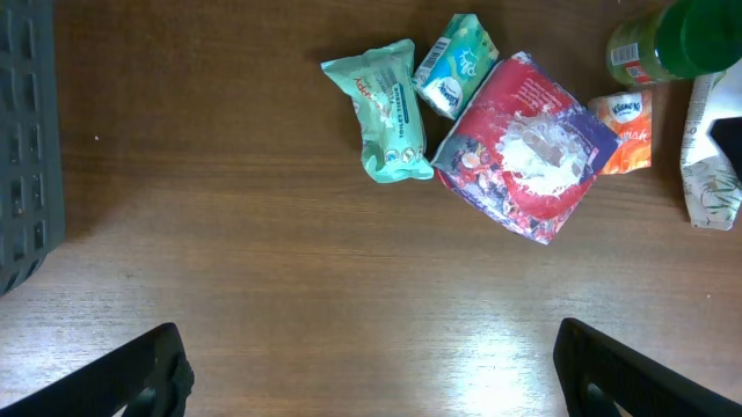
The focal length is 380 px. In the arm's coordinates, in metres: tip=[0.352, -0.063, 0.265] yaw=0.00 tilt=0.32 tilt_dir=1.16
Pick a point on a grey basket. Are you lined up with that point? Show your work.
Grey basket: pixel (31, 203)
Where the gripper would land: (331, 199)
Error right in the picture ≈ -0.228 m
Error up in the picture ≈ 0.006 m
Picture right, in the arm's axes = (cos(yaw), sin(yaw)) = (cos(0.00), sin(0.00)) = (1.000, 0.000)
Picture up, in the arm's axes = (-sin(yaw), cos(yaw)) = (0.000, 1.000)
Move = error right × picture right + error up × picture up = -0.228 × (1.000, 0.000) + 0.006 × (0.000, 1.000) = (-0.228, 0.006) m
Goal = tip + move = (0.352, -0.063) + (-0.228, 0.006) = (0.124, -0.057) m
Length of the move = √((-0.228)² + 0.006²) = 0.228 m
Lined up (within 0.02 m)? 0.228 ≥ 0.02, so no
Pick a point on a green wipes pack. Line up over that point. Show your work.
Green wipes pack: pixel (372, 75)
Where the gripper would land: (331, 199)
Error right in the picture ≈ 0.033 m
Error up in the picture ≈ 0.108 m
Picture right, in the arm's axes = (cos(yaw), sin(yaw)) = (cos(0.00), sin(0.00)) = (1.000, 0.000)
Picture up, in the arm's axes = (-sin(yaw), cos(yaw)) = (0.000, 1.000)
Move = error right × picture right + error up × picture up = 0.033 × (1.000, 0.000) + 0.108 × (0.000, 1.000) = (0.033, 0.108) m
Goal = tip + move = (0.352, -0.063) + (0.033, 0.108) = (0.385, 0.045) m
Length of the move = √(0.033² + 0.108²) = 0.113 m
Lined up already (within 0.02 m)? 0.113 ≥ 0.02, so no
